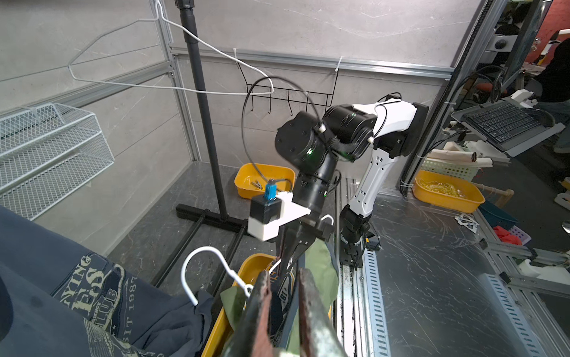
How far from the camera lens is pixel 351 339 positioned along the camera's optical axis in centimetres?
52.0

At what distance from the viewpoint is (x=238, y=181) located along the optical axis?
2.893 feet

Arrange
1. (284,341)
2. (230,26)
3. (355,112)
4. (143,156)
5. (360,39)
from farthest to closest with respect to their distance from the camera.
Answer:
1. (143,156)
2. (230,26)
3. (360,39)
4. (284,341)
5. (355,112)

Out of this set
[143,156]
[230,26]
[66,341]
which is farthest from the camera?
[143,156]

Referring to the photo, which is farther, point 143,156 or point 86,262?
point 143,156

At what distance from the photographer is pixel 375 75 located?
700 millimetres

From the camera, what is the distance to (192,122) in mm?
953

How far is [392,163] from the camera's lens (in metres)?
0.52

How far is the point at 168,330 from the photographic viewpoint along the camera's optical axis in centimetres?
42.1

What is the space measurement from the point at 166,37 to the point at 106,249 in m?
0.72

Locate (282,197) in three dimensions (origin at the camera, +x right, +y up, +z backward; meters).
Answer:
(-0.004, -0.025, -0.299)

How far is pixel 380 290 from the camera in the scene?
0.61 meters

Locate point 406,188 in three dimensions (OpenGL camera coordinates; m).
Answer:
(0.539, -0.040, -0.899)

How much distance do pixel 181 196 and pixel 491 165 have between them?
1.30 metres

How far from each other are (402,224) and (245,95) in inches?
31.21

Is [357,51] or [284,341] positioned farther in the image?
[357,51]

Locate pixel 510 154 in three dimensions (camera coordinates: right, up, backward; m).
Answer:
(0.640, 0.064, -0.568)

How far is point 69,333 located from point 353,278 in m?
0.61

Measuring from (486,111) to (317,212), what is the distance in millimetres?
765

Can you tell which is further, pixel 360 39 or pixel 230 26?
pixel 230 26

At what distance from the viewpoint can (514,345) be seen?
522 mm

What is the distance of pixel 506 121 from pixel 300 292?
952 mm

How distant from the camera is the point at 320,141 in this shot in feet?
0.99
